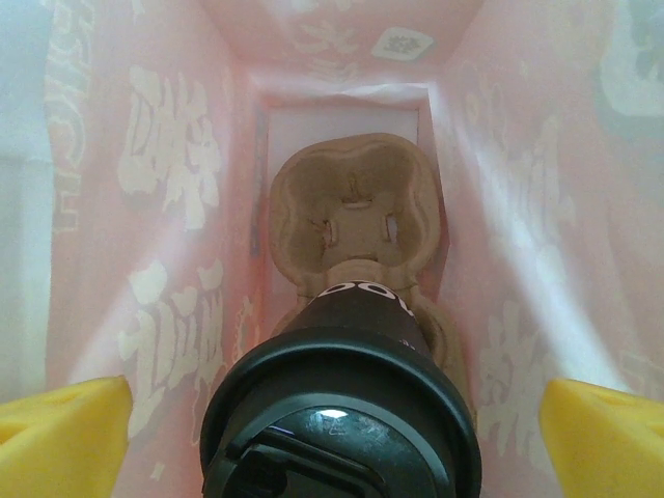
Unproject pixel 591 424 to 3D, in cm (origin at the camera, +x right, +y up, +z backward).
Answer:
(4.9, -3.4, -7.6)

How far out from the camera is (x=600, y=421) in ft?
0.244

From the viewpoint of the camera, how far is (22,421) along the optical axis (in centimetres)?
7.1

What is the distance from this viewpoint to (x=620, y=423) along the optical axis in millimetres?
70

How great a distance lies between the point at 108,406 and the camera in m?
0.085

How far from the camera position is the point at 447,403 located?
0.095 m

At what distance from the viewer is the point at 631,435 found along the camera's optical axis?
6.7 cm

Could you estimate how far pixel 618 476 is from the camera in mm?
70

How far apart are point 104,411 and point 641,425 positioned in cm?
10.2

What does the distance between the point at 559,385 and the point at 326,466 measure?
0.053m

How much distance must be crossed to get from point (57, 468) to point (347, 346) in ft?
0.196

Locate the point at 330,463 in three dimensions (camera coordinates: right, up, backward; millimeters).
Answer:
(-1, -47, -87)

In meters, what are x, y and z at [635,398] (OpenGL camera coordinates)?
(0.059, -0.030, -0.080)

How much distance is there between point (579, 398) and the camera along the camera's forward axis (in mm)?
80

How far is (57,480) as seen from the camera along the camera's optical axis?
0.071 m
